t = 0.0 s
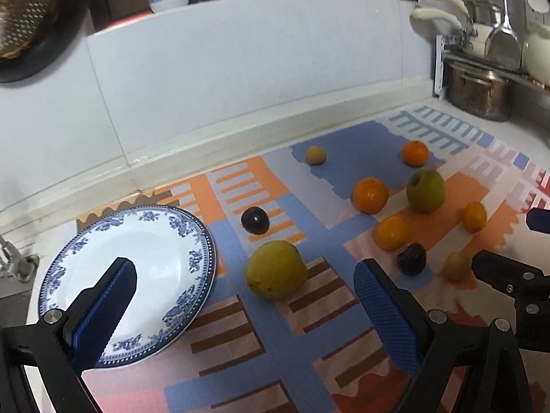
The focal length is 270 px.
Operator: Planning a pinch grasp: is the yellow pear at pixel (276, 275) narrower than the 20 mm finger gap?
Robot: No
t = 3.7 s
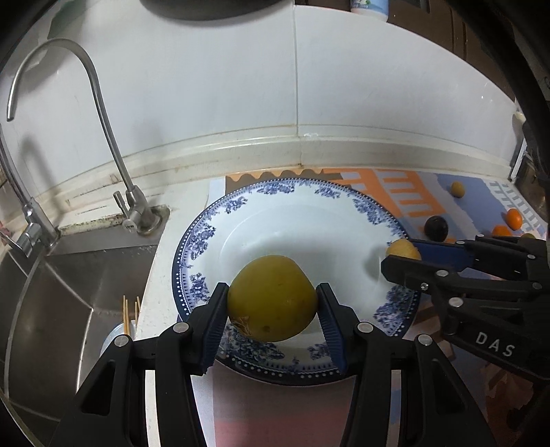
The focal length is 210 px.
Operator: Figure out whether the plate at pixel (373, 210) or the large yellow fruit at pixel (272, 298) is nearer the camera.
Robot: The large yellow fruit
